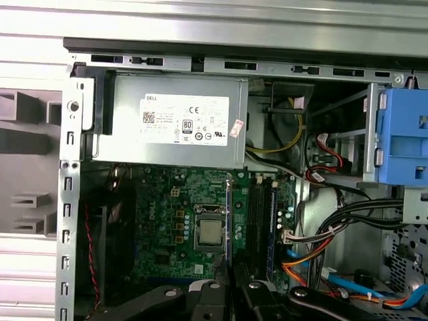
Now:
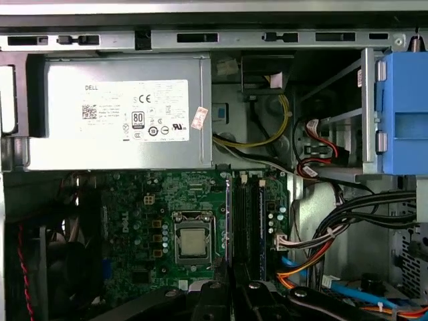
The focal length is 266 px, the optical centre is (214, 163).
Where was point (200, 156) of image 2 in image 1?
[235, 159]
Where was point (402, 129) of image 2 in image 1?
[396, 148]
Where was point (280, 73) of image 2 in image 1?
[302, 97]
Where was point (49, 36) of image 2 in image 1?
[124, 56]
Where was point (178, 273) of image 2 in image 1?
[195, 258]
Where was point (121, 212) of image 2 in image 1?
[149, 201]
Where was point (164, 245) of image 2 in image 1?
[185, 232]
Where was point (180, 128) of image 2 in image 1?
[220, 135]
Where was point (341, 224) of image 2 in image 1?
[341, 223]
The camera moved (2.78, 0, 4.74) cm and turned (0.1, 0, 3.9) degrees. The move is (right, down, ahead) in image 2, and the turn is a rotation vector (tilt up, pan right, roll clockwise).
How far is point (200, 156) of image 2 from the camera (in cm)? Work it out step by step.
In image 1: (235, 159)
Lens distortion: small
With the camera's turn undone = (235, 159) rotated by (-0.1, 0, -3.9) degrees = (235, 158)
Disparity in x = 235 - 200 = 35 px
Pixels from centre = 235 - 214 = 21 px
Depth = (focal length * move right - pixels from centre * move ahead) / disparity = (266 * 2.78 - 21 * 4.74) / 35 = (739.48 - 99.54) / 35 = 639.94 / 35 = 18.3 cm
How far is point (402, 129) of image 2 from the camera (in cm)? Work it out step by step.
In image 1: (396, 148)
Lens distortion: small
With the camera's turn undone = (396, 148) rotated by (-0.1, 0, -3.9) degrees = (395, 136)
Disparity in x = 395 - 402 = -7 px, too small to triangulate
Estimated depth ≈ 17.4 cm
